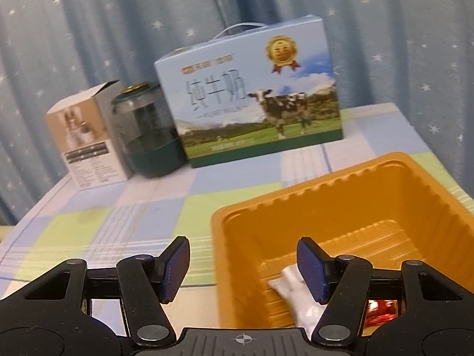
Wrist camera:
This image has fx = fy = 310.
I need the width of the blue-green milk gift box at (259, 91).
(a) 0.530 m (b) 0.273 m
(b) 0.273 m

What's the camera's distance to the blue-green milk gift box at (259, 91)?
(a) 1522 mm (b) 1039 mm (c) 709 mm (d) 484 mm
(d) 484 mm

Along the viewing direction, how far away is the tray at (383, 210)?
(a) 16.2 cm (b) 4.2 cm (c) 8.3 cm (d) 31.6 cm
(d) 31.6 cm

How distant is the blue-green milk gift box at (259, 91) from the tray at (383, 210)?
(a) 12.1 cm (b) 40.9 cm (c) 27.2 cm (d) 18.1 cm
(c) 27.2 cm

